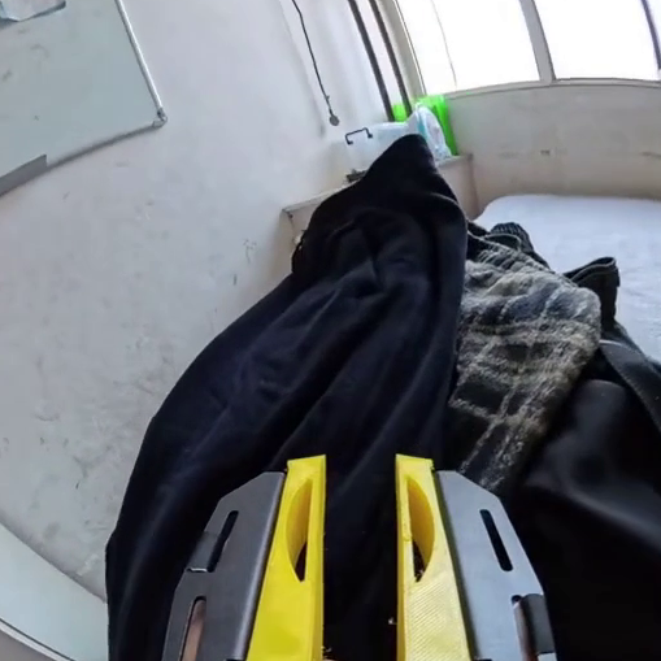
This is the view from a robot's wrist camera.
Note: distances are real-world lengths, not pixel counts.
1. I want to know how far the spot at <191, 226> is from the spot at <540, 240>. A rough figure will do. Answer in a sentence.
Between the spot at <191, 226> and the spot at <540, 240>, the distance is 42 inches.
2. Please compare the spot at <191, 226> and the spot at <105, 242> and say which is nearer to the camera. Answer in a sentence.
Of the spot at <105, 242> and the spot at <191, 226>, the one nearer the lens is the spot at <105, 242>.
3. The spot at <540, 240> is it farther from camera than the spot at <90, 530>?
yes
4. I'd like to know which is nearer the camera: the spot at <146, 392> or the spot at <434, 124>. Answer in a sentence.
Of the spot at <434, 124> and the spot at <146, 392>, the one nearer the lens is the spot at <146, 392>.
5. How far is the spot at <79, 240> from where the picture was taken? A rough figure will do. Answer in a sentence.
The camera sees the spot at <79, 240> at a depth of 32 inches.
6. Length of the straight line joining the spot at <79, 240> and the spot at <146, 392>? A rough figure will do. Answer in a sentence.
Measured point to point, the spot at <79, 240> and the spot at <146, 392> are 17 inches apart.
